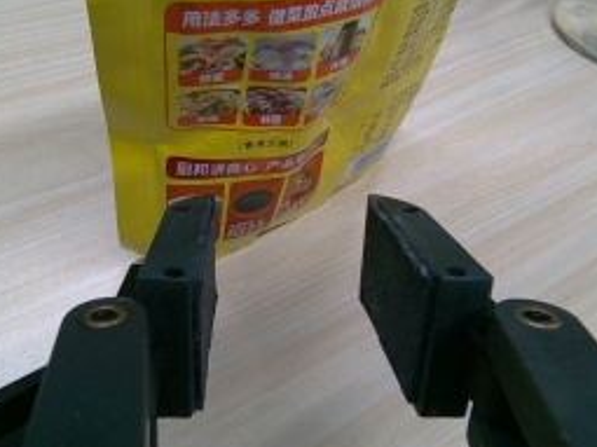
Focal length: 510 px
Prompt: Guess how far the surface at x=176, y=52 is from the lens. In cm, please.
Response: Its depth is about 10.5 cm.

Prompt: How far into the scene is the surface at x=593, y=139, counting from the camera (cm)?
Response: 25.8 cm.

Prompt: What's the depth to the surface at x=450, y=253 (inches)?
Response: 3.5 in or so.

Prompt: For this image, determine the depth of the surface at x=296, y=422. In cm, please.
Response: The depth is 14.5 cm.

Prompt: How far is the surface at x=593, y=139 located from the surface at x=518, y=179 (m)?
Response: They're about 0.058 m apart.

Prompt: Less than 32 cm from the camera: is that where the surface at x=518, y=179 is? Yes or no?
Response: Yes

